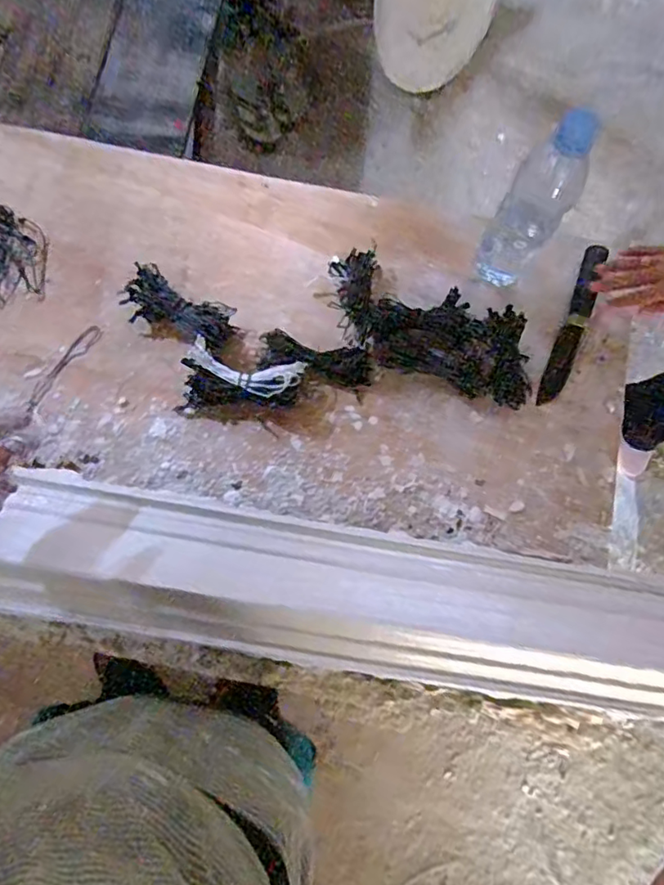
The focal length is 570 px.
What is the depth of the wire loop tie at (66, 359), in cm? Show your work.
Edge pixels: (98, 326), (26, 407)
Real size ≈ 12.9 cm
Apparent size = √((98 - 26)² + (407 - 326)²) = 108 px
Depth = focal length · real size / apparent size = 570 · 12.9 / 108 = 68.1 cm
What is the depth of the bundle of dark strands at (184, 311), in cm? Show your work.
Edge pixels: (125, 285), (235, 335)
Real size ≈ 13.9 cm
Apparent size = √((235 - 125)² + (335 - 285)²) = 121 px
Depth = focal length · real size / apparent size = 570 · 13.9 / 121 = 65.5 cm
